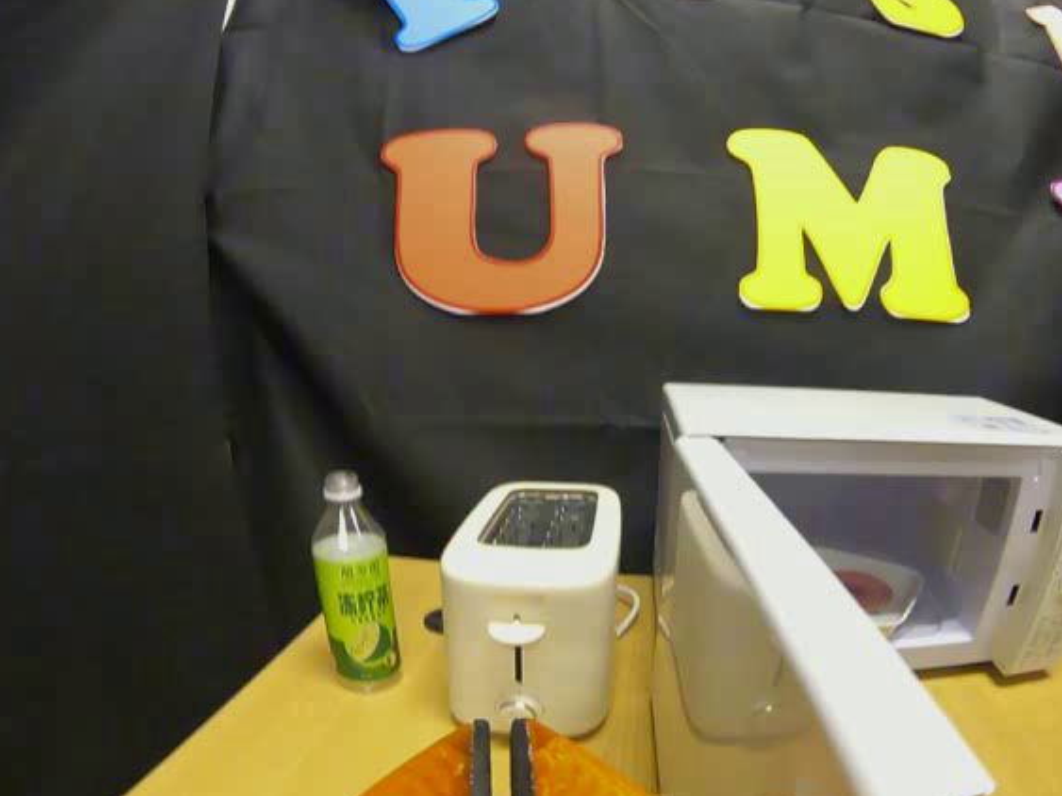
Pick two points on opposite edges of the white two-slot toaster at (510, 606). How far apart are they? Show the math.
Real span ≈ 11.0 cm
Opposite edges: (444, 604), (615, 611)
Apparent span = √((615 − 444)² + (611 − 604)²) = 171 px
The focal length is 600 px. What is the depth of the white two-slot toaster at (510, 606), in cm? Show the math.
Distance from the camera = focal length × real span ÷ apparent span = 600 × 11.0 ÷ 171 = 38.6 cm
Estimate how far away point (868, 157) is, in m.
0.615
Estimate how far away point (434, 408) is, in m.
0.737
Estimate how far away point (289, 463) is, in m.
0.769
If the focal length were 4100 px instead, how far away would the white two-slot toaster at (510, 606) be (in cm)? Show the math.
Distance from the camera = focal length × real span ÷ apparent span = 4100 × 11.0 ÷ 171 = 263.7 cm
